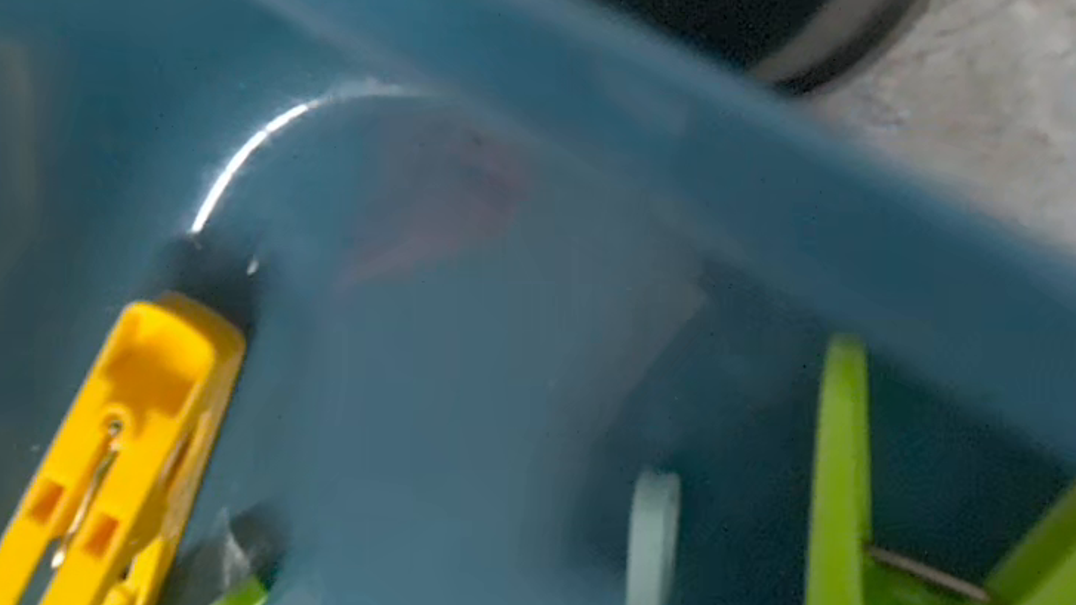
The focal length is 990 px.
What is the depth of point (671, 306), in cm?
10.5
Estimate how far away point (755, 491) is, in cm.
10.5
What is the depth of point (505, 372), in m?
0.114
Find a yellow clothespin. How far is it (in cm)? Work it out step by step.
Pixel: (92, 536)
Edge pixels: (8, 526), (155, 603)
Span in pixels = √((155 − 8)² + (603 − 526)²) = 166 px
Real span ≈ 2.1 cm
Depth = focal length × real span ÷ span in pixels = 990 × 2.1 ÷ 166 = 12.5 cm
